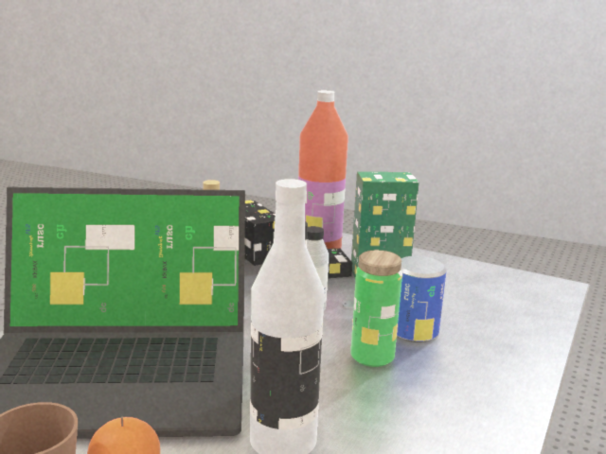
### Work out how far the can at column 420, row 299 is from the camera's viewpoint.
Roughly 94.1 cm

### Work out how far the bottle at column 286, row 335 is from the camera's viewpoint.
Roughly 66.4 cm

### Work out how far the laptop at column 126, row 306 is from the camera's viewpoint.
Roughly 94.3 cm

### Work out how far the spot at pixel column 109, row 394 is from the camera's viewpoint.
Roughly 79.8 cm

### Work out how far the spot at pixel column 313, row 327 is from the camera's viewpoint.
Roughly 67.5 cm

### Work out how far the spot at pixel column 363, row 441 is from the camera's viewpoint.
Roughly 75.1 cm

